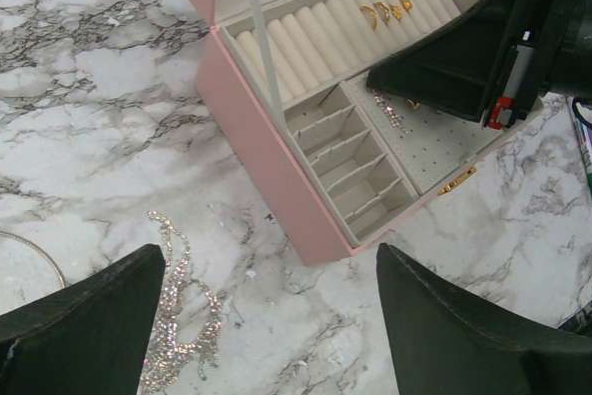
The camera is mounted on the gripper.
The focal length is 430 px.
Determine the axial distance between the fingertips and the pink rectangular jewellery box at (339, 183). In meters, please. 0.108 m.
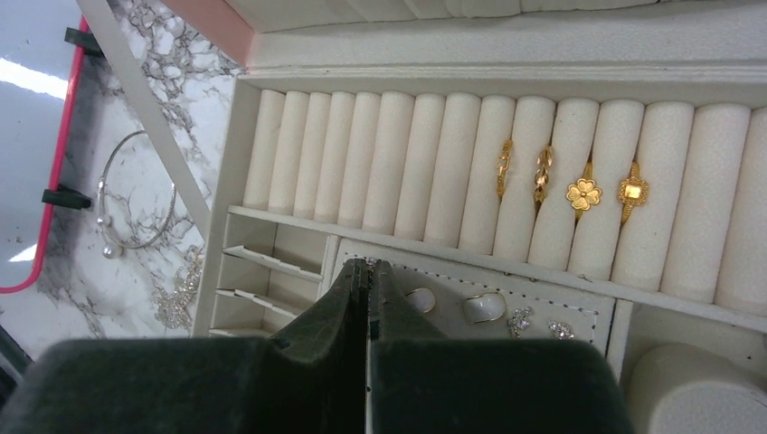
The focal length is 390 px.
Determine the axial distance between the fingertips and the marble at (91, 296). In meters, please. 0.105 m.
